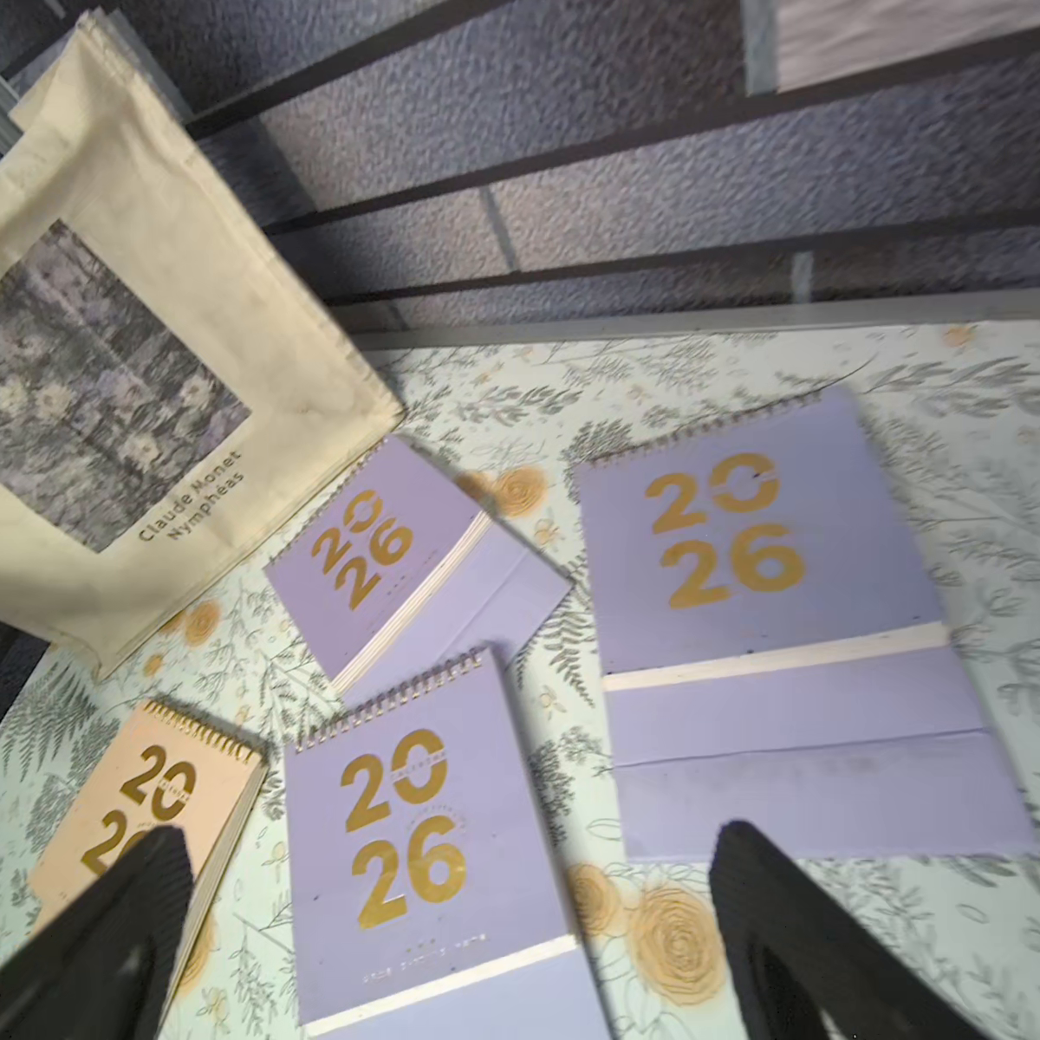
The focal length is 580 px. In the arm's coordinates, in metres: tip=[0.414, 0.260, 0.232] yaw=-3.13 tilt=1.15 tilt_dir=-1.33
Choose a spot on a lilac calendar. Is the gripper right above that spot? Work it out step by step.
Lilac calendar: pixel (796, 712)
Spot straight below the gripper: (675, 938)
Offset right in the picture ≈ 0.072 m
Offset up in the picture ≈ 0.079 m
Picture right, in the arm's axes = (cos(yaw), sin(yaw)) = (cos(-3.13), sin(-3.13)) = (-1.000, -0.012)
Picture up, in the arm's axes = (-sin(yaw), cos(yaw)) = (0.012, -1.000)
Move = offset right · picture right + offset up · picture up = 0.072 · (-1.000, -0.012) + 0.079 · (0.012, -1.000) = (-0.071, -0.080) m
New position = tip + move = (0.414, 0.260) + (-0.071, -0.080) = (0.343, 0.180) m
Length of the move = √((-0.071)² + (-0.080)²) = 0.107 m
Lined up (within 0.02 m)? 0.107 ≥ 0.02, so no
